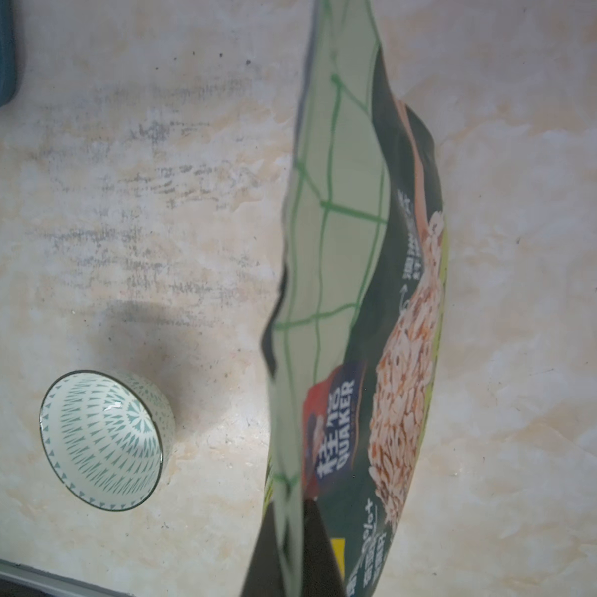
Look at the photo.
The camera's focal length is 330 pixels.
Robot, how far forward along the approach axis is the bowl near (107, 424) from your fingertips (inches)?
Looks like 6.7 in.
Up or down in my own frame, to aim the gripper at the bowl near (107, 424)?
To aim directly at the bowl near (107, 424), the end effector must shift, in its own frame, down.
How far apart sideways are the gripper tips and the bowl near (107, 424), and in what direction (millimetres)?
179 mm left to line up with the bowl near (107, 424).
